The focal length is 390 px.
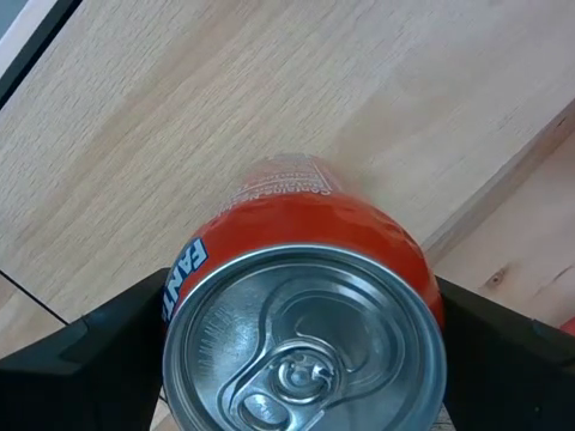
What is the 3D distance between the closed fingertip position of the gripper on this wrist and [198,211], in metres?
0.10

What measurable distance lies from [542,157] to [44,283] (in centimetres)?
29.2

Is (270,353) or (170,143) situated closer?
(270,353)

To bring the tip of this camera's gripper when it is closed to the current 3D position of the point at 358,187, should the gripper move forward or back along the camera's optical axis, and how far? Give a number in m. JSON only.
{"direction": "forward", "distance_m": 0.084}

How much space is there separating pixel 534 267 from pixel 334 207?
9.18 inches

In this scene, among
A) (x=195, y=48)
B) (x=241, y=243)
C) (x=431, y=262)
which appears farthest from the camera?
(x=431, y=262)

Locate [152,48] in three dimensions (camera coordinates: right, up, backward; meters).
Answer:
(-0.062, 0.077, -0.174)

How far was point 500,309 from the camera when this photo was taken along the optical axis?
3.27 inches

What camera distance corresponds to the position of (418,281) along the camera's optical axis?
0.08m

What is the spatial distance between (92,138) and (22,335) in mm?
159

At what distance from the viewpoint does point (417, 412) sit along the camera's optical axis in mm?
78

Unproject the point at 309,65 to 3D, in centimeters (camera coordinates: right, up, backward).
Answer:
(1.0, 6.9, -18.0)

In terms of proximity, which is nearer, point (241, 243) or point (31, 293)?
point (241, 243)

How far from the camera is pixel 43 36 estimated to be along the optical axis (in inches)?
6.85

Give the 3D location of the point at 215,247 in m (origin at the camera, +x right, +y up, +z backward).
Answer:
(-0.014, -0.006, -0.075)

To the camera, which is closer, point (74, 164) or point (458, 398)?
point (458, 398)

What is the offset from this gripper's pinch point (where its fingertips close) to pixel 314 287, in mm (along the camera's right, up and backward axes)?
(3, 7, 37)

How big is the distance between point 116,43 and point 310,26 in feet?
0.29

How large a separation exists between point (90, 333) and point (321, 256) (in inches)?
1.70

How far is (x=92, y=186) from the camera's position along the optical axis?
18.4cm

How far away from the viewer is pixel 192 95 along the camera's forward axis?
0.587 feet

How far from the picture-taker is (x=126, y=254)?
0.631 feet

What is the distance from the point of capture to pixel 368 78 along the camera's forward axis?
7.20 inches

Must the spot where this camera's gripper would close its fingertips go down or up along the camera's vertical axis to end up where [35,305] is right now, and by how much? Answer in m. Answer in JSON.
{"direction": "down", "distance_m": 0.039}

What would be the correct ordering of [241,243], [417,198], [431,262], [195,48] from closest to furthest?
[241,243] < [195,48] < [417,198] < [431,262]

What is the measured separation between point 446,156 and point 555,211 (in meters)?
0.11

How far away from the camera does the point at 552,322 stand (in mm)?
267
